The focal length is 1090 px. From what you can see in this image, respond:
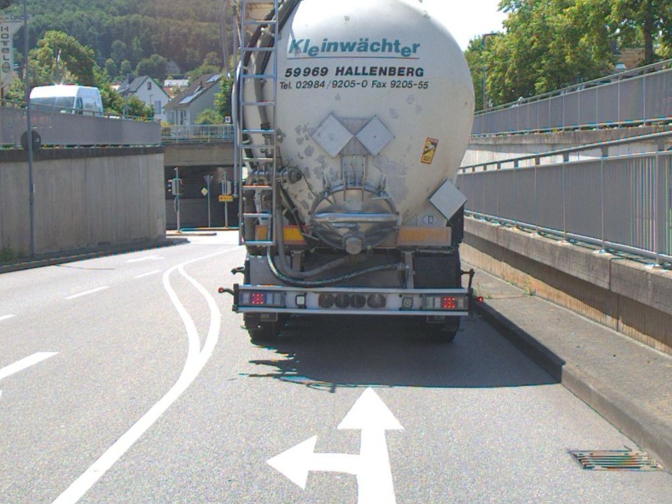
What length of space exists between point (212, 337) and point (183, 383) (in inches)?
139

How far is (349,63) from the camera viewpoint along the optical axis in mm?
10405

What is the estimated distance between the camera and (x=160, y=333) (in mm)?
13789

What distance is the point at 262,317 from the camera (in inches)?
483

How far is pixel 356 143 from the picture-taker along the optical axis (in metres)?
10.4

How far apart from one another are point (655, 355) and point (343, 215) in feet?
10.7

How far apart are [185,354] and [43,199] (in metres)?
23.5

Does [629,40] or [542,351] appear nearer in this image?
[542,351]

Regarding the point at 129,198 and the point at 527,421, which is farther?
the point at 129,198

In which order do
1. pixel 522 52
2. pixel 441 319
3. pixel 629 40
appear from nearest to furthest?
pixel 441 319, pixel 629 40, pixel 522 52

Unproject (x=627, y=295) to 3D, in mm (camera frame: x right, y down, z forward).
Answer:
(3268, 470, 12137)

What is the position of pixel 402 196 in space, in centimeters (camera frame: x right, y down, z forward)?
(65, -52, 1064)

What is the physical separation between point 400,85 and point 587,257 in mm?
4405

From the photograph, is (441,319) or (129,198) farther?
(129,198)

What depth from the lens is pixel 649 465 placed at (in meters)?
6.76

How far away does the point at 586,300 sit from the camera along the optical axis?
14194 mm

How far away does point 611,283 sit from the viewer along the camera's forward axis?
12546 mm

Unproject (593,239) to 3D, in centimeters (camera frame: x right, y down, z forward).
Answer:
(336, -16, 1408)

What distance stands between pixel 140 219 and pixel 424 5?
39.6m

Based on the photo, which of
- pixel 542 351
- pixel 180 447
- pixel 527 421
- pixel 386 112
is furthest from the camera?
pixel 542 351

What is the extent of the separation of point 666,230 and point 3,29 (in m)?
50.8

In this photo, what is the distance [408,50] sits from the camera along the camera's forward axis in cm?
1049

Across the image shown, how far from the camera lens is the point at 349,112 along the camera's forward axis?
10.4m
